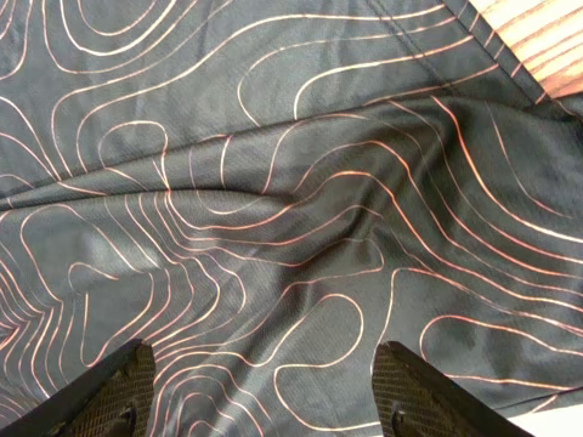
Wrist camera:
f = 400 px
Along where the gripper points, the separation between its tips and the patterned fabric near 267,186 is 11cm.
